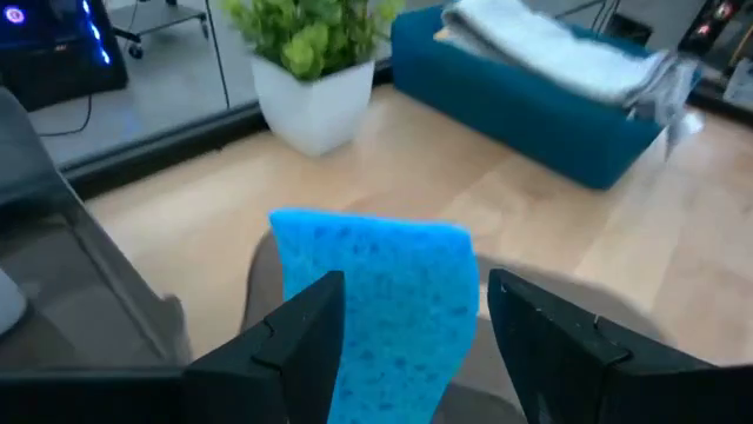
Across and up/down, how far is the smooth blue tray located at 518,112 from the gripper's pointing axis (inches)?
Go 4.2 in right and 1.1 in up.
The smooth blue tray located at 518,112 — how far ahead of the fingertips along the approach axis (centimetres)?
Close to 23.4 cm.
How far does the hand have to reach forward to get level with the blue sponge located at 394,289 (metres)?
0.010 m in the pointing direction.
